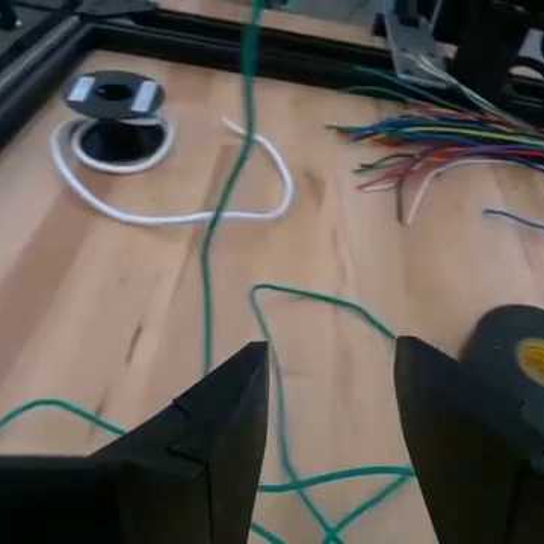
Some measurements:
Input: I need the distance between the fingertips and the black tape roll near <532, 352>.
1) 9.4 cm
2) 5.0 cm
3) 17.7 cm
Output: 3
